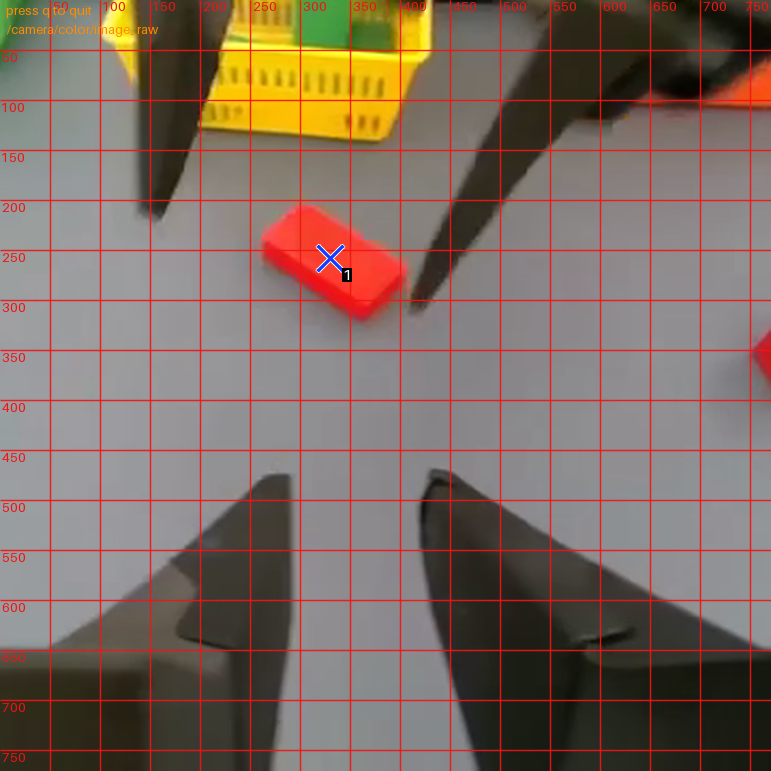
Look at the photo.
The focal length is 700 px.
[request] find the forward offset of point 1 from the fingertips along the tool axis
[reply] 21.1 centimetres.
